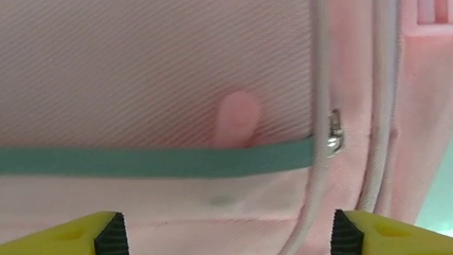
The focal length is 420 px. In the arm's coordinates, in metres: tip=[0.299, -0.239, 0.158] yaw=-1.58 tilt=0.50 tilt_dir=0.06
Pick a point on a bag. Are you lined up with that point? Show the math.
Bag: at (209, 33)
Going straight down, the gripper lands at: (234, 190)
Gap right in the picture ≈ -0.008 m
Gap up in the picture ≈ 0.052 m
Picture right, in the arm's axes = (cos(yaw), sin(yaw)) = (cos(-1.58), sin(-1.58)) = (-0.009, -1.000)
Picture up, in the arm's axes = (-sin(yaw), cos(yaw)) = (1.000, -0.009)
Move = gap right × picture right + gap up × picture up = -0.008 × (-0.009, -1.000) + 0.052 × (1.000, -0.009) = (0.052, 0.008) m
Goal = tip + move = (0.299, -0.239) + (0.052, 0.008) = (0.351, -0.231) m
Distance to move = √(0.052² + 0.008²) = 0.053 m
Lined up (within 0.02 m)? 0.053 ≥ 0.02, so no
